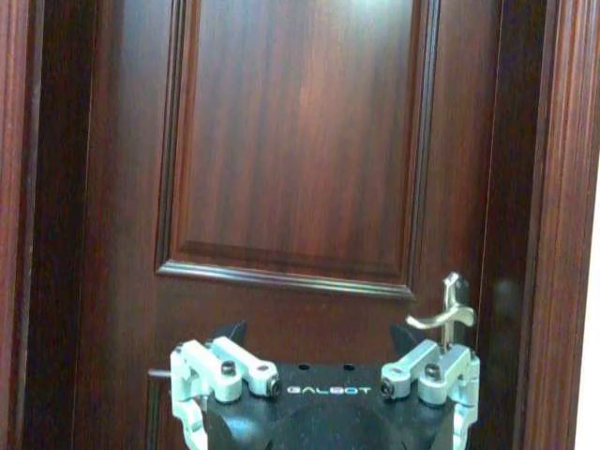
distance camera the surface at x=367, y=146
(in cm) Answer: 51.2 cm.
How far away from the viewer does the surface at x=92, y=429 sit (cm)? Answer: 48.3 cm.
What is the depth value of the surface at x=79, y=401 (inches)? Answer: 18.9 in.
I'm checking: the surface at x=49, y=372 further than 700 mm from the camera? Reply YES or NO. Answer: NO.
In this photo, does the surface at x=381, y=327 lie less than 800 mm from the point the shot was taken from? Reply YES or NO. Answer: YES.
